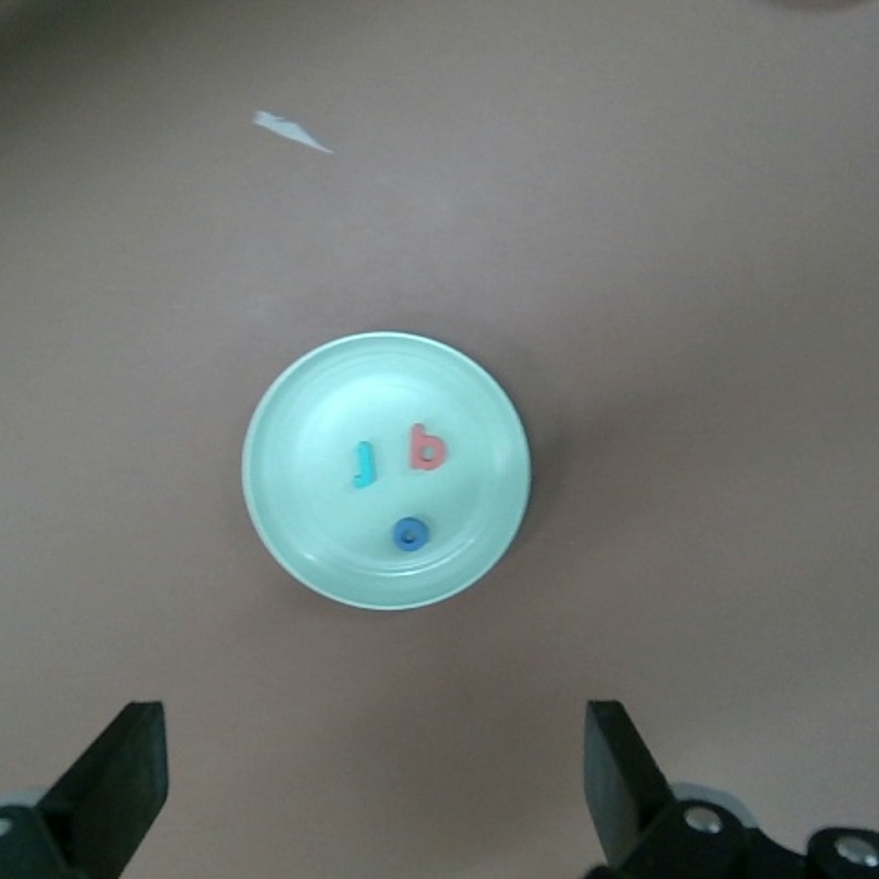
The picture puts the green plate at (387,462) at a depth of 511 millimetres.
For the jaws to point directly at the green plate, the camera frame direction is up.
